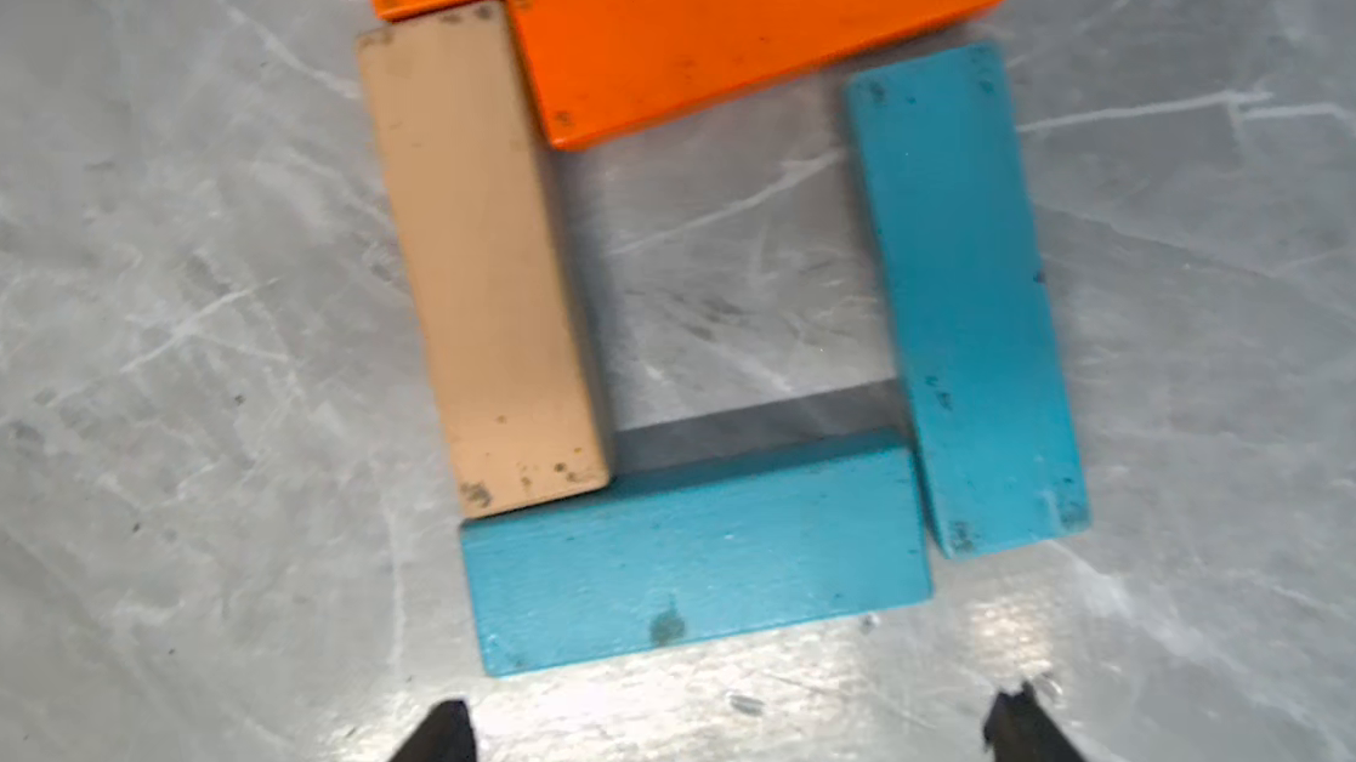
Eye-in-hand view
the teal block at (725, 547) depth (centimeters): 15.9
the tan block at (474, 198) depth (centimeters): 15.6
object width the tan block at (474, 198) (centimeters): 3.1
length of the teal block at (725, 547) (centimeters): 8.9
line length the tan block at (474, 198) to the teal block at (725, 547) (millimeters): 79
